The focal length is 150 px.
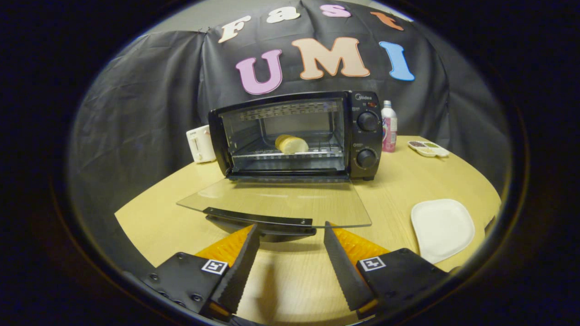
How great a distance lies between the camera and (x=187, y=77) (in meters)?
0.659

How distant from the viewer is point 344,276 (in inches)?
2.45

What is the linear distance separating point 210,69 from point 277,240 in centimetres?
110.1

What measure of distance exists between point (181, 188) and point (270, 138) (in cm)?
33.4

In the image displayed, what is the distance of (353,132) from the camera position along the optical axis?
0.230 m

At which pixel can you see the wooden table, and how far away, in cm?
[408, 180], 25.2 cm

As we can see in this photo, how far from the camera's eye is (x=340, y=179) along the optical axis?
0.264 metres

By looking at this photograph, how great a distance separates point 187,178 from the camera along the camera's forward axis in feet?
1.364

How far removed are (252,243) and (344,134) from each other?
231 mm

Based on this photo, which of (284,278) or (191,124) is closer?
(284,278)

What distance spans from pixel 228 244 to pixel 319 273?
0.104 metres

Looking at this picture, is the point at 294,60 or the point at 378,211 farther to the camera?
the point at 294,60

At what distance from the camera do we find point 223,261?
70 millimetres

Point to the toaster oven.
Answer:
(298, 135)

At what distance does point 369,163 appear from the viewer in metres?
0.243

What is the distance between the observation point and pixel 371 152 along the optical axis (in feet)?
0.784

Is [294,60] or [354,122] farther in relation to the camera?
[294,60]

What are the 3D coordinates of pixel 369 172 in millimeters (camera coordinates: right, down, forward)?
(153, 20, 260)

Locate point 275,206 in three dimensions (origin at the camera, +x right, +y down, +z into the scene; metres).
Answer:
(-0.025, 0.086, 0.250)
